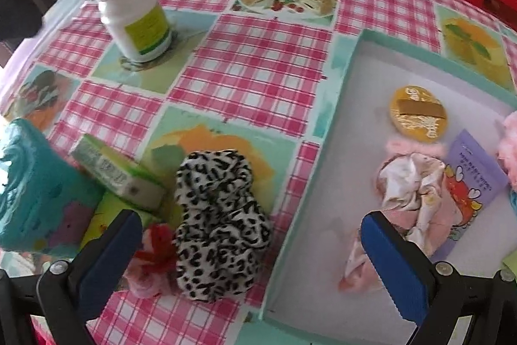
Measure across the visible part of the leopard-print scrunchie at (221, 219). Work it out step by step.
True size ≈ 5.3 cm
Edges: (178, 226), (272, 226)
Apparent size = 272 - 178 = 94 px
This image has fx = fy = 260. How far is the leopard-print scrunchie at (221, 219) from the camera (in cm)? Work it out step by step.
Depth = focal length * true size / apparent size = 260 * 5.3 / 94 = 14.7 cm
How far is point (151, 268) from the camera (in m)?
0.140
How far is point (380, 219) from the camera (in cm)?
9.2
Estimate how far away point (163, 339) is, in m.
0.137
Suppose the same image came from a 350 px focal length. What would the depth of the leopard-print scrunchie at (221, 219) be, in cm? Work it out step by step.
Depth = focal length * true size / apparent size = 350 * 5.3 / 94 = 19.7 cm
